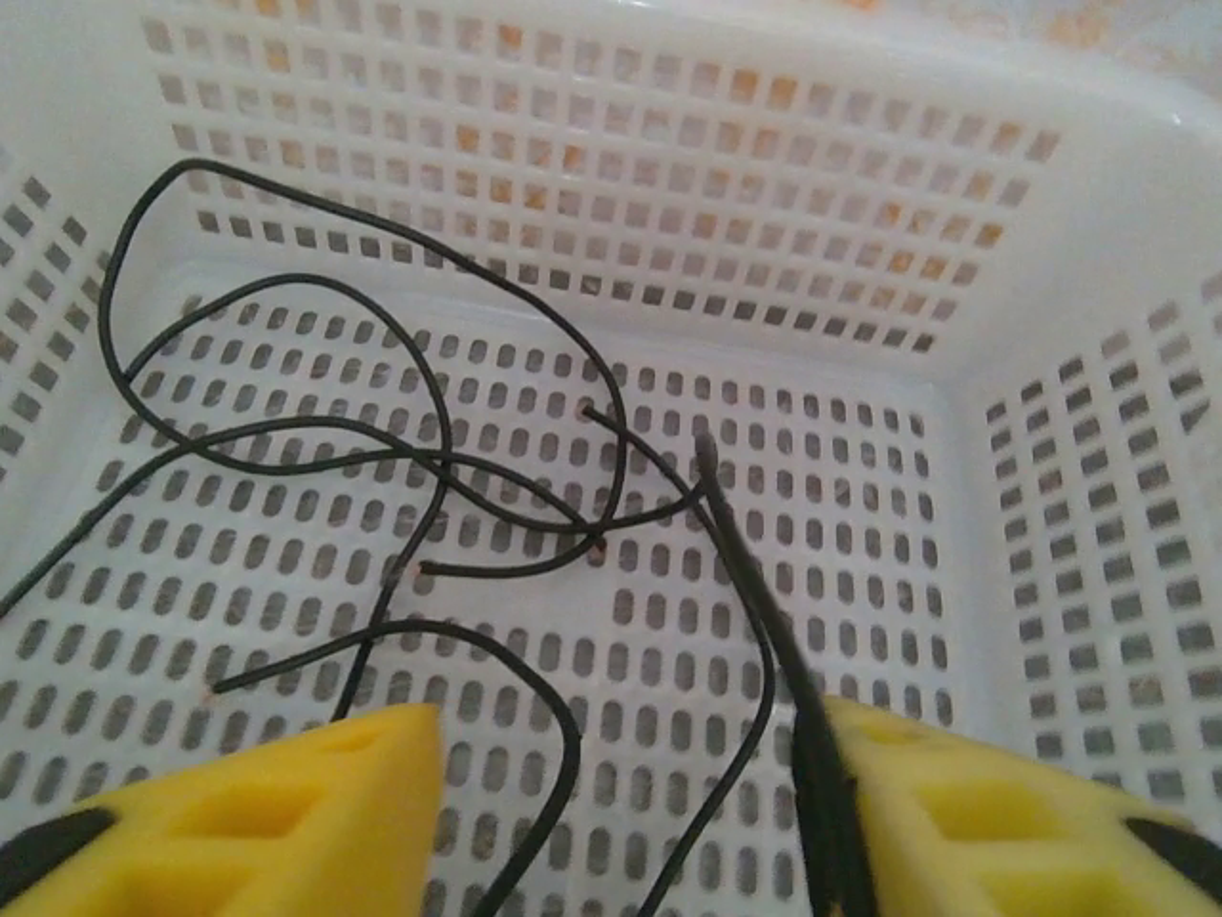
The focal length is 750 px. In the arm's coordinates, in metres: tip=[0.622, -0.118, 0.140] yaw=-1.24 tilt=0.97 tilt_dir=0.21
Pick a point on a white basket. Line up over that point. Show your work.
White basket: at (913, 266)
Going straight down, the gripper lands at: (539, 809)
Offset right in the image: about 0.108 m
Offset up in the image: about 0.153 m
Image right, in the arm's axes = (cos(yaw), sin(yaw)) = (cos(-1.24), sin(-1.24)) = (0.325, -0.946)
Image up, in the arm's axes = (-sin(yaw), cos(yaw)) = (0.946, 0.325)
Move = offset right * image right + offset up * image up = 0.108 * (0.325, -0.946) + 0.153 * (0.946, 0.325) = (0.180, -0.052) m
New position = tip + move = (0.622, -0.118) + (0.180, -0.052) = (0.802, -0.170) m
Length of the move = sqrt(0.180^2 + (-0.052)^2) = 0.187 m
Lined up before the move (within 0.02 m)? 0.187 >= 0.02, so no
